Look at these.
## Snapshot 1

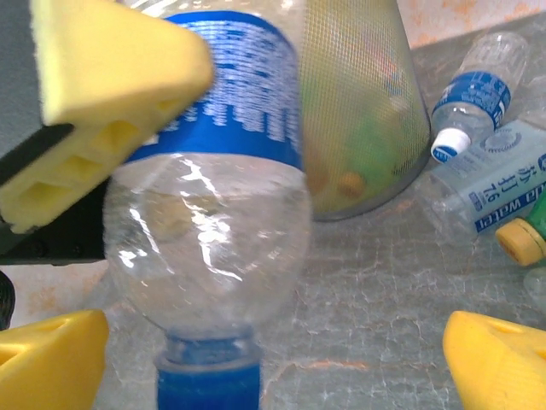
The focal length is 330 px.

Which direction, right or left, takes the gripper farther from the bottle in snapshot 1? left
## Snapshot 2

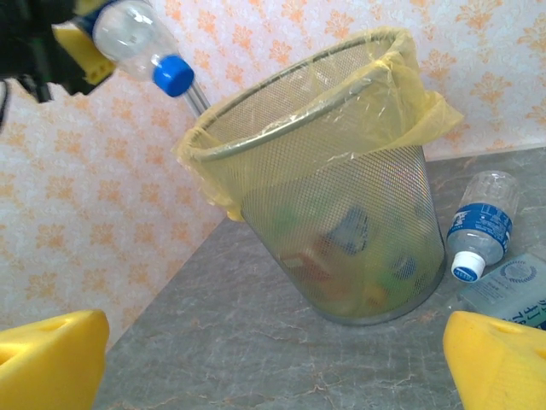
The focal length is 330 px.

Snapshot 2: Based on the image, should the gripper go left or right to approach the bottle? right
